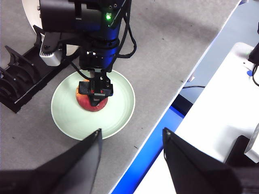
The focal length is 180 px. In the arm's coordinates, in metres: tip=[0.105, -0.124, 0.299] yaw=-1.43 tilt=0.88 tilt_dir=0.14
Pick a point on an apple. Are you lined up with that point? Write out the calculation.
Apple: pixel (90, 106)
Going straight down, the gripper lands at: (134, 183)
Gap right in the picture ≈ -0.095 m
Gap up in the picture ≈ 0.149 m
Picture right, in the arm's axes = (cos(yaw), sin(yaw)) = (cos(-1.43), sin(-1.43)) = (0.140, -0.990)
Picture up, in the arm's axes = (-sin(yaw), cos(yaw)) = (0.990, 0.140)
Move = gap right × picture right + gap up × picture up = -0.095 × (0.140, -0.990) + 0.149 × (0.990, 0.140) = (0.134, 0.115) m
Goal = tip + move = (0.105, -0.124) + (0.134, 0.115) = (0.239, -0.009) m
Distance to move = √(0.134² + 0.115²) = 0.177 m
Lined up (within 0.02 m)? 0.177 ≥ 0.02, so no
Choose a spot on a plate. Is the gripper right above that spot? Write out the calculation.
Plate: pixel (117, 112)
Going straight down, the gripper lands at: (134, 183)
Gap right in the picture ≈ -0.042 m
Gap up in the picture ≈ 0.154 m
Picture right, in the arm's axes = (cos(yaw), sin(yaw)) = (cos(-1.43), sin(-1.43)) = (0.140, -0.990)
Picture up, in the arm's axes = (-sin(yaw), cos(yaw)) = (0.990, 0.140)
Move = gap right × picture right + gap up × picture up = -0.042 × (0.140, -0.990) + 0.154 × (0.990, 0.140) = (0.147, 0.063) m
Goal = tip + move = (0.105, -0.124) + (0.147, 0.063) = (0.252, -0.061) m
Distance to move = √(0.147² + 0.063²) = 0.160 m
Lined up (within 0.02 m)? 0.160 ≥ 0.02, so no
